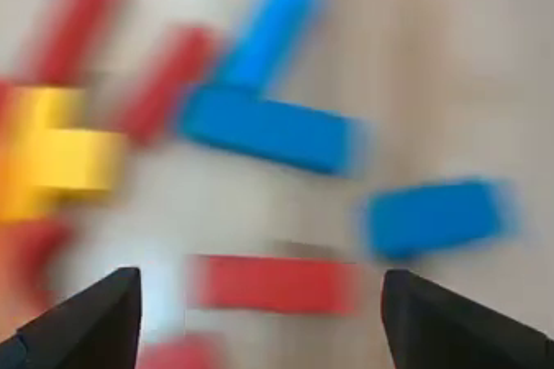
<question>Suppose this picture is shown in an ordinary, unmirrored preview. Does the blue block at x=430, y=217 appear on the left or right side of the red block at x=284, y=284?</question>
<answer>Right.</answer>
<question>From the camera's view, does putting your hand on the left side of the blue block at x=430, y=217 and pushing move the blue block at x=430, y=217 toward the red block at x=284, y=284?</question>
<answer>No.</answer>
